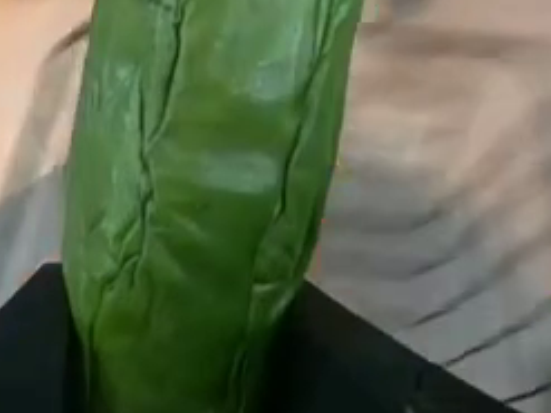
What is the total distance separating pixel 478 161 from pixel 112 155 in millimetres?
419

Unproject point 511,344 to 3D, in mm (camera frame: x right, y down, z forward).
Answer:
(118, 71, 411)

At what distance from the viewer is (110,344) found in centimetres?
8.3

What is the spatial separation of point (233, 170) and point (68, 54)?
45.7 centimetres

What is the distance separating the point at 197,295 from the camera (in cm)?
8.3

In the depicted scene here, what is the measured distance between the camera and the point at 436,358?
0.406 m

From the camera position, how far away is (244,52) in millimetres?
76

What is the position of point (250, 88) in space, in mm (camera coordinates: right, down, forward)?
(-3, -12, 77)

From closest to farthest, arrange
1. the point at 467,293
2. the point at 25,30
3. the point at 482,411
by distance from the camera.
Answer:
the point at 482,411 → the point at 467,293 → the point at 25,30

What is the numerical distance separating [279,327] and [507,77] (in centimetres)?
45.6

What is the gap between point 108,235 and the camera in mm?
81

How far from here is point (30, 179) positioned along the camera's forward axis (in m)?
0.446

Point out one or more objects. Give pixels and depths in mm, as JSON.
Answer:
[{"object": "green cucumber", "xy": [215, 128], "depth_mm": 78}]

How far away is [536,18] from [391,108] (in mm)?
127

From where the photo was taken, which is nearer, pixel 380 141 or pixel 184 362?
pixel 184 362

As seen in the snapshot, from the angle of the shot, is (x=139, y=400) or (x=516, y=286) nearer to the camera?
(x=139, y=400)

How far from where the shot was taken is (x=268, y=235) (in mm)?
83

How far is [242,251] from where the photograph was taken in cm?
8.3
